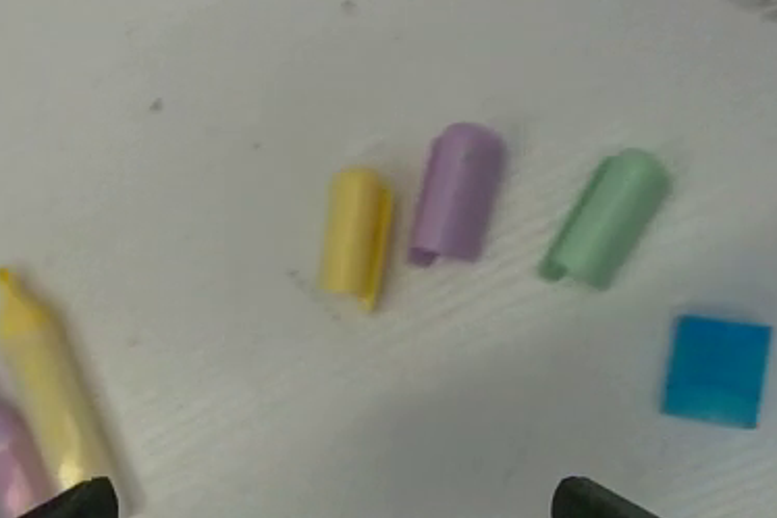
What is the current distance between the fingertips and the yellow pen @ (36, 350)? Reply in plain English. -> 18.1 centimetres.
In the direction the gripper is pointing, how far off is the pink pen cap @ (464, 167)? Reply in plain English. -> Roughly 12.0 centimetres ahead of the tips.
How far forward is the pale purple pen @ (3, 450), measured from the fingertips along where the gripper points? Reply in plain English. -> 8.6 centimetres or so.
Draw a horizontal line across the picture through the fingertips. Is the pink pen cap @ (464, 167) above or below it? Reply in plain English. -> In the picture, the pink pen cap @ (464, 167) is above the fingertips.
